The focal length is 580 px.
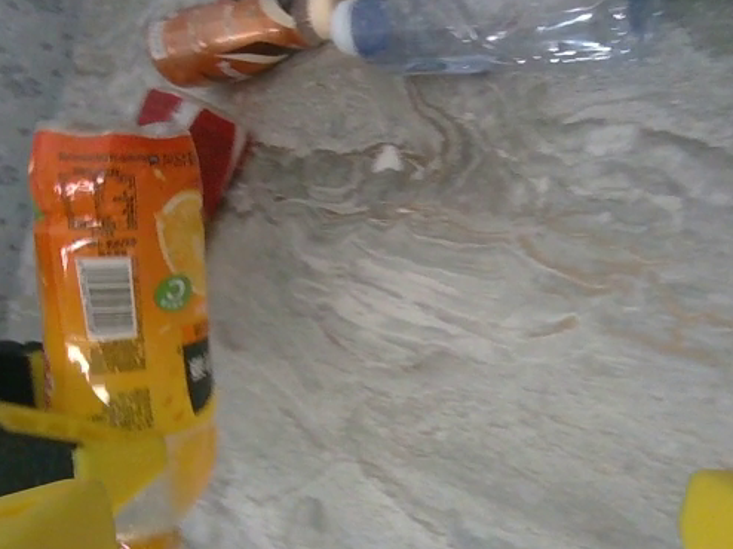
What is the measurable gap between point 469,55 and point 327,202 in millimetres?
127

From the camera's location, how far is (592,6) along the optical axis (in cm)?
24.8

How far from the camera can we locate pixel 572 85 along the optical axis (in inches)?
11.27

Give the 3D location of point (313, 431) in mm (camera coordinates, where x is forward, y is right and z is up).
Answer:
(343, -31, -93)

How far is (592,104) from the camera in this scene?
0.906 feet

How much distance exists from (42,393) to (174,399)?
75 mm

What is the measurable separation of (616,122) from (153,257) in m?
0.213

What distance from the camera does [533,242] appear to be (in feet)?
0.922

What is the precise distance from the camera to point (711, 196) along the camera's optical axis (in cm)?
23.4

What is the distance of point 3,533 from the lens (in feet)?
0.241

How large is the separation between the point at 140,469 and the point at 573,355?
18.7 cm

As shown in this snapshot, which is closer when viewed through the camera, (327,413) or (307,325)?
(327,413)

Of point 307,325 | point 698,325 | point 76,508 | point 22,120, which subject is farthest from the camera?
point 22,120

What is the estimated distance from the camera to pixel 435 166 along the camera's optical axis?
12.97 inches

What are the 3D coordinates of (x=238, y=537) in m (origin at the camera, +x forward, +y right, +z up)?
(0.365, -0.081, -0.166)

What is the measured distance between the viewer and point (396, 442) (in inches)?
12.02

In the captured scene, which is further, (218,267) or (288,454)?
(218,267)

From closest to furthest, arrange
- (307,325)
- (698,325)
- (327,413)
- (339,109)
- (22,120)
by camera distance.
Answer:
(698,325), (327,413), (307,325), (339,109), (22,120)

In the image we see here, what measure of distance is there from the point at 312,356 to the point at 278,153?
155 millimetres

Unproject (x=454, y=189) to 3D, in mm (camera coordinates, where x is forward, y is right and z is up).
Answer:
(317, 49, 47)

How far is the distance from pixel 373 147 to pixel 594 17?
0.500ft

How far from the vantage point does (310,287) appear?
371 mm

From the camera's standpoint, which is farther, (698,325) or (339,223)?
(339,223)
